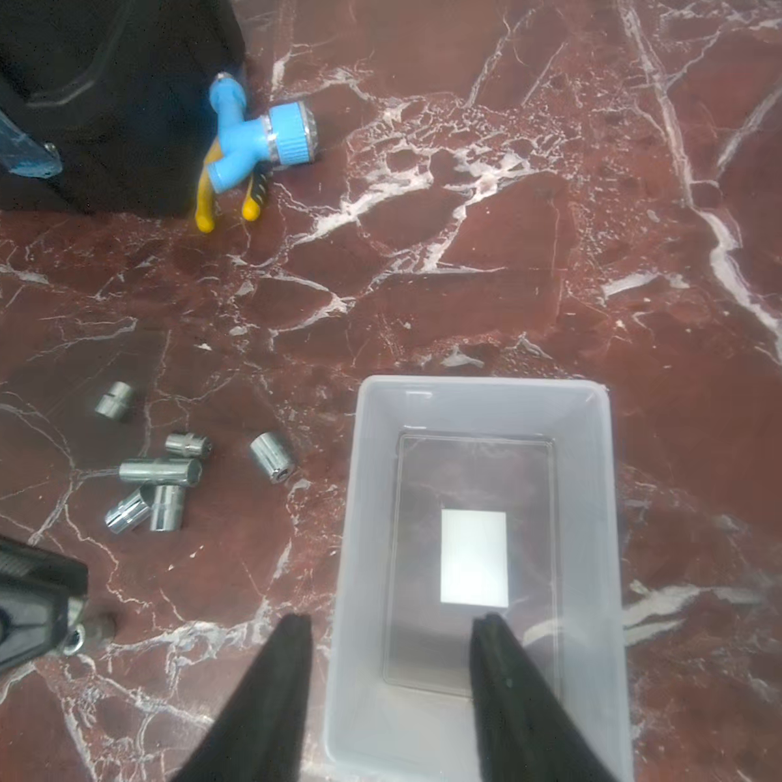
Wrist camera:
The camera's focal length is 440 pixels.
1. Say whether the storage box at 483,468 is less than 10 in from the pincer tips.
yep
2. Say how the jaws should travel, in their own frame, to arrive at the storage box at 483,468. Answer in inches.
right: 2.1, then down: 2.6, then forward: 5.8
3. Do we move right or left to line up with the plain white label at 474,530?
right
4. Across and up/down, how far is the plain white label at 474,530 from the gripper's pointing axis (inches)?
right: 1.9, then down: 3.5
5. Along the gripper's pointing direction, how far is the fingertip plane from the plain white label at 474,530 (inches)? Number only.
4.9
